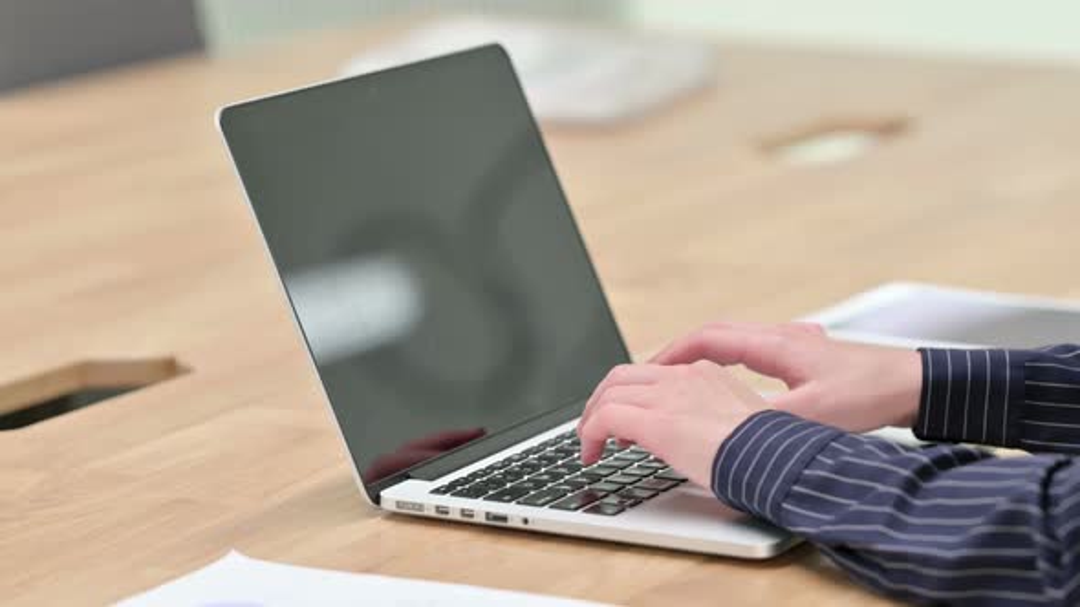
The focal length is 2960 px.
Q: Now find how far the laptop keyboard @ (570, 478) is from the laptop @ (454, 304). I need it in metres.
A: About 0.162 metres, straight-line.
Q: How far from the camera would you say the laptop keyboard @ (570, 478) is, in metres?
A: Around 1.596 metres.
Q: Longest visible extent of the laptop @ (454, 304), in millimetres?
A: Maybe 309 millimetres.
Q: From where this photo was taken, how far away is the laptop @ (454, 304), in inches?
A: Close to 67.4 inches.
